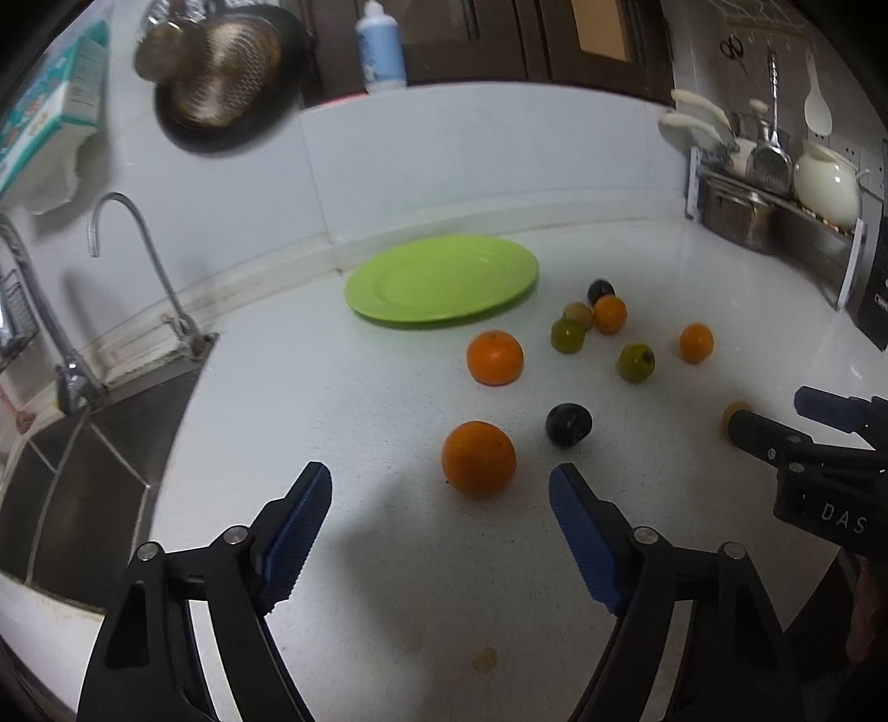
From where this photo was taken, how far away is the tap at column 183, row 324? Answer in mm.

Around 355 millimetres.

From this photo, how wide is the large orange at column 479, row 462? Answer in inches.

Around 1.5 inches.

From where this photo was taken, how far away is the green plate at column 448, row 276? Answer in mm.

Around 380 millimetres.

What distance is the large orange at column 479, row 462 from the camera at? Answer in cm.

Around 15.9 centimetres.

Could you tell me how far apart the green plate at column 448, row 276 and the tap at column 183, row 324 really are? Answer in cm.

Around 35.4 centimetres.

